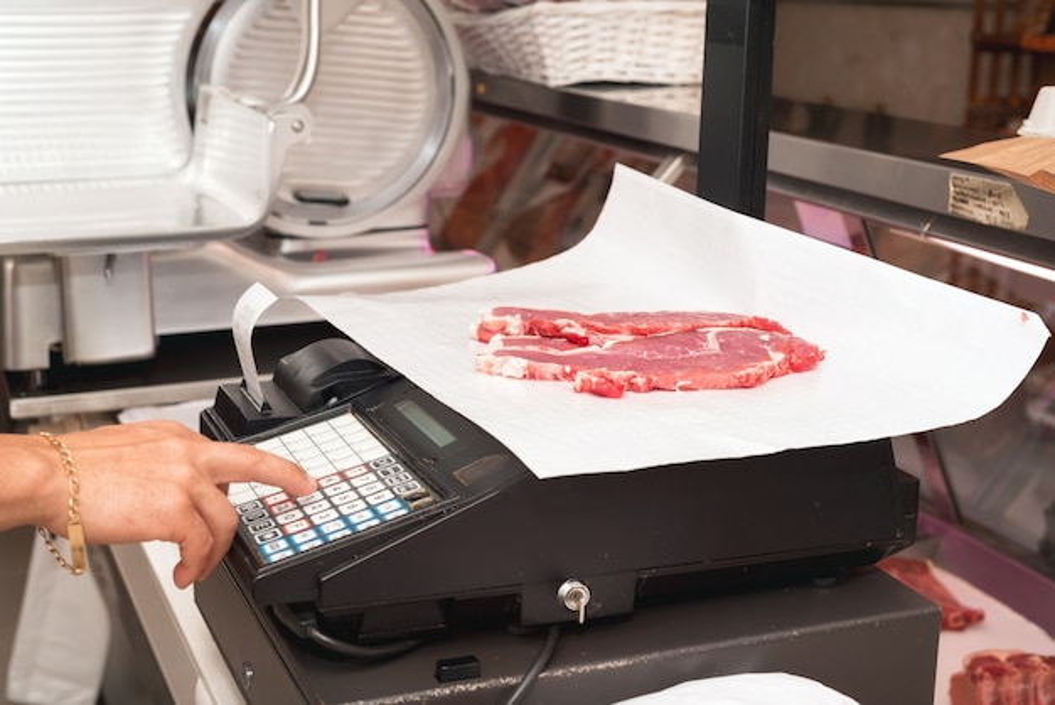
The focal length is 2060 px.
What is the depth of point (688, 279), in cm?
144.9
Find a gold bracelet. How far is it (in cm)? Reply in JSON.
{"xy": [69, 515], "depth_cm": 113.4}
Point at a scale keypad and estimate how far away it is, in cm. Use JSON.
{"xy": [337, 495], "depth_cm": 118.1}
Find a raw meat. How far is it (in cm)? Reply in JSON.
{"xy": [639, 351], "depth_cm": 126.9}
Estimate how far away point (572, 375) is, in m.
1.24
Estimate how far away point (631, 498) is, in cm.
115.6
